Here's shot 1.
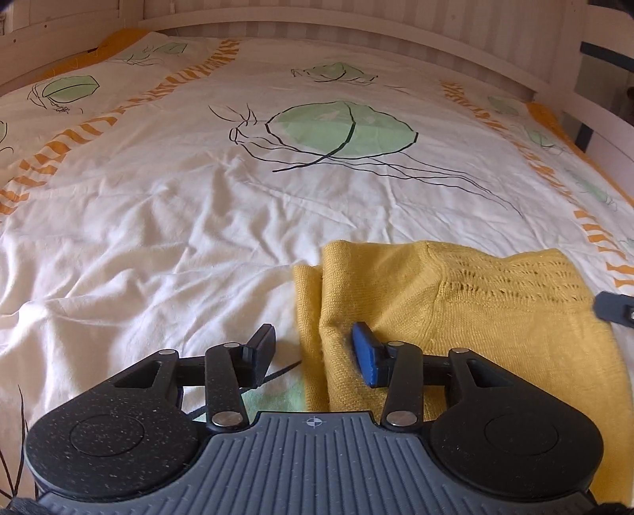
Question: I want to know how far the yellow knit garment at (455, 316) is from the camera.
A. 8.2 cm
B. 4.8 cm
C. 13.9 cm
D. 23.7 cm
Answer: C.

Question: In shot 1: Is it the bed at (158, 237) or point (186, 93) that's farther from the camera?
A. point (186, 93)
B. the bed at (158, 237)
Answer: A.

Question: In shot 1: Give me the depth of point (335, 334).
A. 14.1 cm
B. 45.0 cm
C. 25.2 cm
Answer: A.

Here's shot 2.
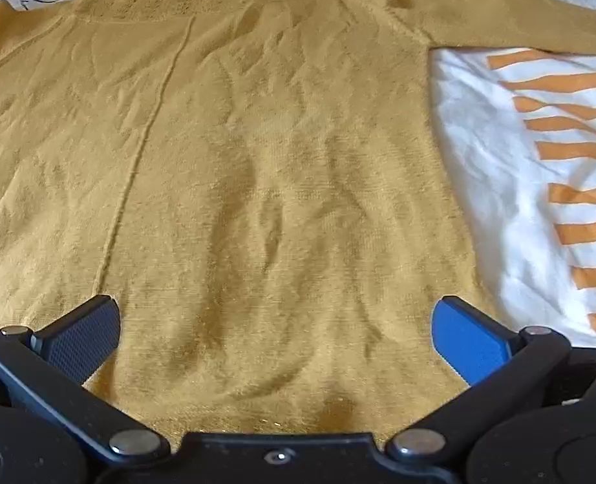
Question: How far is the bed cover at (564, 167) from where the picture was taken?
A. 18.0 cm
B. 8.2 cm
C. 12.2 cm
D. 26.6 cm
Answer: D.

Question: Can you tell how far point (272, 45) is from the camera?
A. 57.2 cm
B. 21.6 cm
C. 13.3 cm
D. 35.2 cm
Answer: D.

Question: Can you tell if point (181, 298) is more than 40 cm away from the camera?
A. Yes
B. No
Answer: B.

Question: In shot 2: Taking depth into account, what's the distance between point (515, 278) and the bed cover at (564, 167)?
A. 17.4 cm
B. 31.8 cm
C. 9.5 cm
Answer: C.

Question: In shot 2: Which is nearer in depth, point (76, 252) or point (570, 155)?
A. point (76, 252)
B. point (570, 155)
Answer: A.

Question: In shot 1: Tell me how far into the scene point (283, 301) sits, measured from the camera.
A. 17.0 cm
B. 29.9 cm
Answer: A.

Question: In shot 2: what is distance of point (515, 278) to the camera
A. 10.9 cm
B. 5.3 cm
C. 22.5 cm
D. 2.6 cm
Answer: C.

